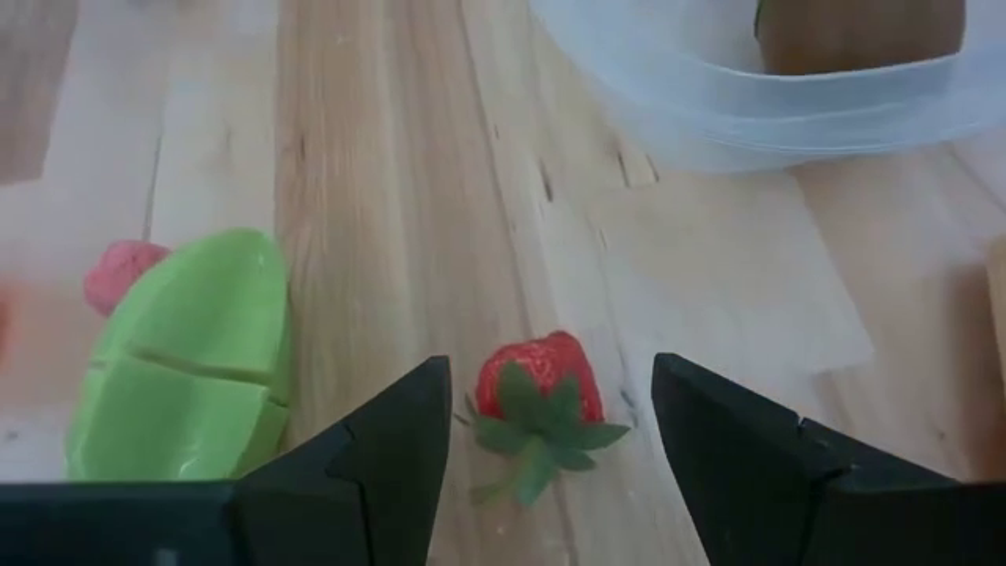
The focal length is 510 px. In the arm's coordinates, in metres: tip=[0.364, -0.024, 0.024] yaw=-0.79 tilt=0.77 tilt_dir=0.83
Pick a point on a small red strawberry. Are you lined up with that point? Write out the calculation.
Small red strawberry: pixel (536, 411)
Spot straight below the gripper: (553, 382)
Gap right in the picture ~ -0.004 m
Gap up in the picture ~ -0.006 m
Picture right, in the arm's axes = (cos(yaw), sin(yaw)) = (cos(-0.79), sin(-0.79)) = (0.704, -0.710)
Picture up, in the arm's axes = (-sin(yaw), cos(yaw)) = (0.710, 0.704)
Move = gap right * picture right + gap up * picture up = -0.004 * (0.704, -0.710) + (-0.006) * (0.710, 0.704) = (-0.007, -0.001) m
Goal = tip + move = (0.364, -0.024) + (-0.007, -0.001) = (0.357, -0.025) m
Distance to move = sqrt((-0.007)**2 + (-0.001)**2) = 0.007 m
Lined up (within 0.02 m)? 0.007 < 0.02, so yes
